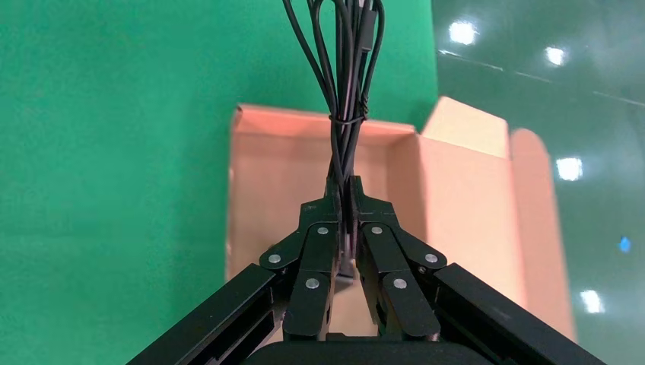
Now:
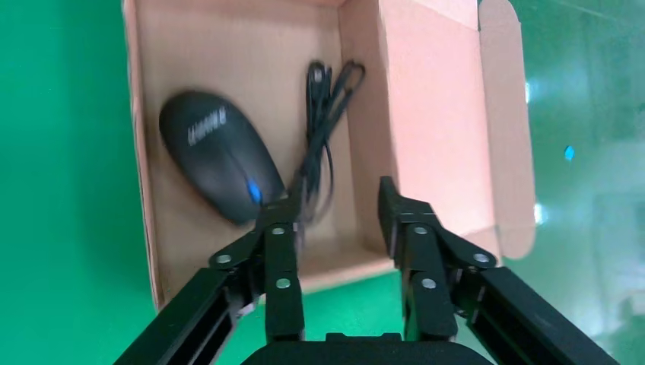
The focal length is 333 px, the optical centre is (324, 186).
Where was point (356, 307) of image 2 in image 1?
out of view
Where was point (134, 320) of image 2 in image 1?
out of view
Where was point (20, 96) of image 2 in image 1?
[144, 226]
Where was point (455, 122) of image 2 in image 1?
[490, 243]
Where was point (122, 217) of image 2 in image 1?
hidden
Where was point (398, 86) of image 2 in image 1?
[437, 216]
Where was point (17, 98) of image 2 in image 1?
[142, 228]
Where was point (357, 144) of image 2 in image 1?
hidden
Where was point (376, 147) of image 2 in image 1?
hidden
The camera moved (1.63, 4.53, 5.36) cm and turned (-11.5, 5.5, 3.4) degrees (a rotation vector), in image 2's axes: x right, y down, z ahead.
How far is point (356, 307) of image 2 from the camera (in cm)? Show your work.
In image 1: out of view, so can't triangulate
Depth by eye: about 31.5 cm
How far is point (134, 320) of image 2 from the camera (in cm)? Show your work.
In image 1: out of view, so can't triangulate
Depth by eye: about 22.8 cm
